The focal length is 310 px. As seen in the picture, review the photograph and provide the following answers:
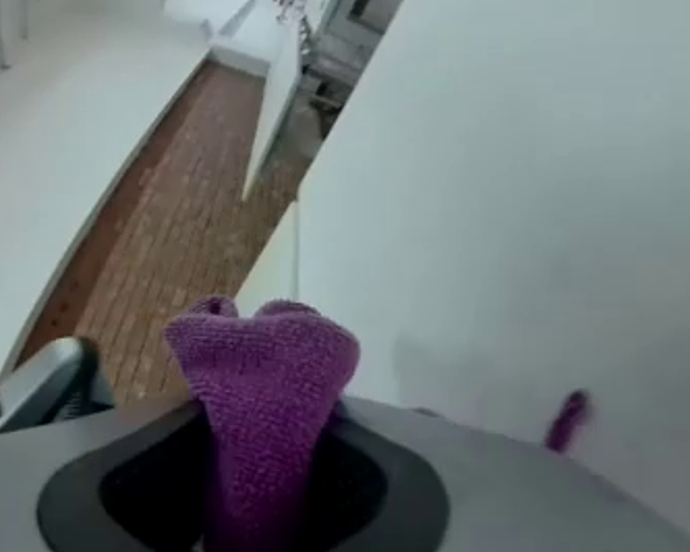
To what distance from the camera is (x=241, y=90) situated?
2.505 m

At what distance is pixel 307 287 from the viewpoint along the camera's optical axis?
421 mm

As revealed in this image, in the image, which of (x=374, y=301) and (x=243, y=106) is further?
(x=243, y=106)

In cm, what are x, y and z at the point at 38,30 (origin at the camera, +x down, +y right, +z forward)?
(-219.6, -258.3, 135.7)

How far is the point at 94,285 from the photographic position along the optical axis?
1.028 metres

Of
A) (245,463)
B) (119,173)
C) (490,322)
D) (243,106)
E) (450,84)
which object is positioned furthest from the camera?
(243,106)

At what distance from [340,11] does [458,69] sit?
77.7 centimetres

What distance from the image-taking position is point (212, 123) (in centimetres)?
201.0

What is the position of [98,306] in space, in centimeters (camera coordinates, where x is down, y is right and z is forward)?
(15.4, -97.1, 100.4)

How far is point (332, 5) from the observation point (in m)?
0.723

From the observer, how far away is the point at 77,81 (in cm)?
135.8

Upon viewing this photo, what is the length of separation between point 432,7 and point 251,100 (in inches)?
106.79

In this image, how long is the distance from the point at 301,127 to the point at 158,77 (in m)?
1.711

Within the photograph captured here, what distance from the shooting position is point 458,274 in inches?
8.53

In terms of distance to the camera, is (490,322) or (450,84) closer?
(490,322)

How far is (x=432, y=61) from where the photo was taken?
277 millimetres

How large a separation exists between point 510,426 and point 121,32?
11.966 ft
